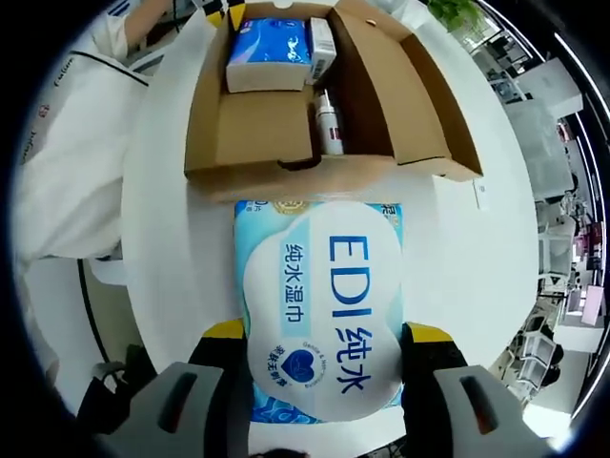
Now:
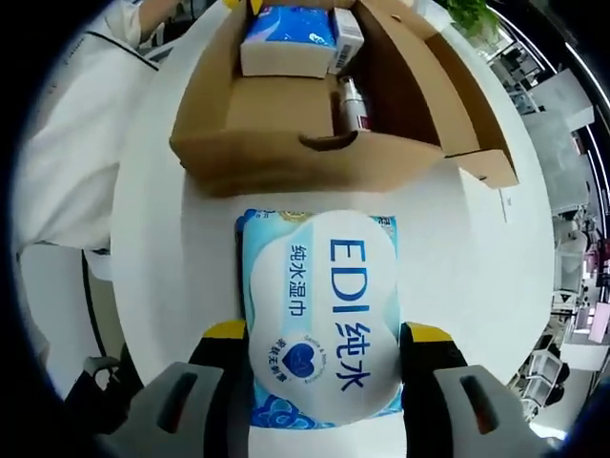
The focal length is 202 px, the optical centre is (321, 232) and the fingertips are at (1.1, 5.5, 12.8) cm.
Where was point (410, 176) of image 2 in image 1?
[375, 179]
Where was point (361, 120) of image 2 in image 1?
[334, 131]
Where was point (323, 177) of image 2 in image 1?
[302, 186]
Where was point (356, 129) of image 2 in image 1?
[328, 142]
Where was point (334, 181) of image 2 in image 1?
[312, 188]
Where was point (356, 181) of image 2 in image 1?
[329, 187]
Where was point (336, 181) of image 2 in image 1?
[314, 188]
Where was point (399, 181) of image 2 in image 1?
[368, 184]
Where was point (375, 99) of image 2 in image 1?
[345, 109]
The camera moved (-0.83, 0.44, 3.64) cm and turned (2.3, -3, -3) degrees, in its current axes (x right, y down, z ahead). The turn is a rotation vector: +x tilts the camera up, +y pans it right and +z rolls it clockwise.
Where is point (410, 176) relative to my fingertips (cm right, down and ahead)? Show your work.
Same point in image 1: (375, 179)
Lens distortion: too large to triangulate
Depth ≈ 13.8 cm
Right of the camera ≈ 6.7 cm
Down from the camera ≈ -4.3 cm
From the fingertips = (right, down, depth) − fingertips = (6.7, -4.3, 13.8) − (1.1, 5.5, 12.8) = (5.6, -9.8, 1.0) cm
Is that point where the fingertips would close? no
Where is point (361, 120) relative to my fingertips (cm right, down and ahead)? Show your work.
Same point in image 1: (334, 131)
Lens distortion: too large to triangulate
Depth ≈ 15.6 cm
Right of the camera ≈ 3.5 cm
Down from the camera ≈ -9.9 cm
From the fingertips = (right, down, depth) − fingertips = (3.5, -9.9, 15.6) − (1.1, 5.5, 12.8) = (2.4, -15.4, 2.8) cm
Is that point where the fingertips would close? no
